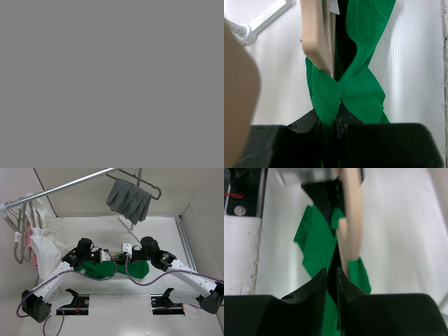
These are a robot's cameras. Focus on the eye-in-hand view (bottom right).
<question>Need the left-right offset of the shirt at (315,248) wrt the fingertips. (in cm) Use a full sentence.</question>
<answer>To be in line with the shirt at (315,248), the fingertips should slide 4.7 centimeters to the left.</answer>
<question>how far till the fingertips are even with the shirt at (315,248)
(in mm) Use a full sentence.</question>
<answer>Measured along the approach axis, the fingertips are short of the shirt at (315,248) by 155 millimeters.</answer>
